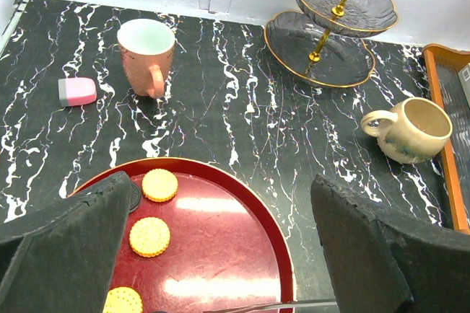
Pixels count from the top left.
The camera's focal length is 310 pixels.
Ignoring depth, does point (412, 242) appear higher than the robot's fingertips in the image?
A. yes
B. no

B. no

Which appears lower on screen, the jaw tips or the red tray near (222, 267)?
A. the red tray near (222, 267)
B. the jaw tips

A. the red tray near (222, 267)

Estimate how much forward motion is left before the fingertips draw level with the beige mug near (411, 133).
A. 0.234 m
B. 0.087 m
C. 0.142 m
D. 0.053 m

A. 0.234 m

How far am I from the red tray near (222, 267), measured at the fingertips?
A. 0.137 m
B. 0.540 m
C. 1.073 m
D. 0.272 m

D. 0.272 m

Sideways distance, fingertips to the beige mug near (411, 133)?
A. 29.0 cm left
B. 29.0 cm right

B. 29.0 cm right

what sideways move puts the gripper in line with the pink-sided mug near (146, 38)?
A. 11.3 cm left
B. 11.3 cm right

A. 11.3 cm left

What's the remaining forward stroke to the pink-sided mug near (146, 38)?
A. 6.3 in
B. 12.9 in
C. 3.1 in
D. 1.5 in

B. 12.9 in

